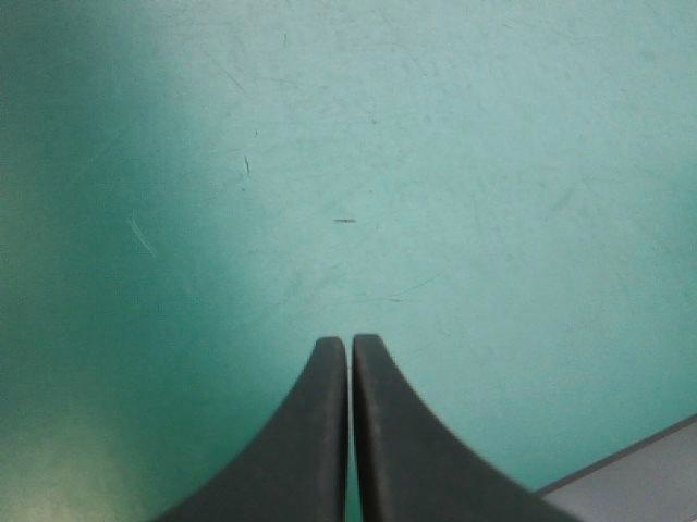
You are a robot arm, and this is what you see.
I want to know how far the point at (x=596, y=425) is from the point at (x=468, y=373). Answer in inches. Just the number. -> 2.1
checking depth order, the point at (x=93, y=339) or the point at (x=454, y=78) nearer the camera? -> point at (x=93, y=339)
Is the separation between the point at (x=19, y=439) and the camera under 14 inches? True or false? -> true
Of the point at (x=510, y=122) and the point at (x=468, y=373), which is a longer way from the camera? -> point at (x=510, y=122)
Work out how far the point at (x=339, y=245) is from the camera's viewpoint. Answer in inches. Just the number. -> 9.0
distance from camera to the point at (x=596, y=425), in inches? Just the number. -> 8.5
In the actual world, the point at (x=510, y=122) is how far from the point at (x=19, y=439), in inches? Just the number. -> 9.4
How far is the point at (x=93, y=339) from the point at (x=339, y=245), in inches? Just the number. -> 4.1
